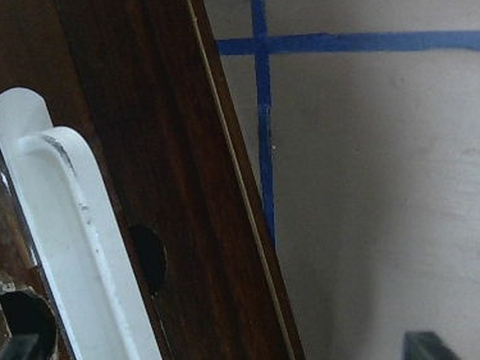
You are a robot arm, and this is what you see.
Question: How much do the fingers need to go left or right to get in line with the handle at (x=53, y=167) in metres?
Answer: left 0.068

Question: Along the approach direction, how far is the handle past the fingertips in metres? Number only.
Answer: 0.106

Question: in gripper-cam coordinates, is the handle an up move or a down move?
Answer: up

